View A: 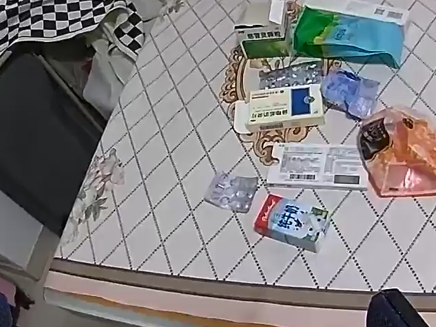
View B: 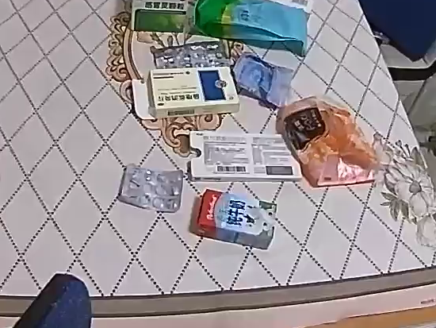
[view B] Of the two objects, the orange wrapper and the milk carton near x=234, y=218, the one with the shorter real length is the milk carton.
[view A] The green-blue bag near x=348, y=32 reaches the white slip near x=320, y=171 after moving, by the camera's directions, 9.0 centimeters to the left, 24.4 centimeters down and 9.0 centimeters back.
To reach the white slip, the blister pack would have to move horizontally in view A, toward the right.
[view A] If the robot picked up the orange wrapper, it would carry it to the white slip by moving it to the left in the frame.
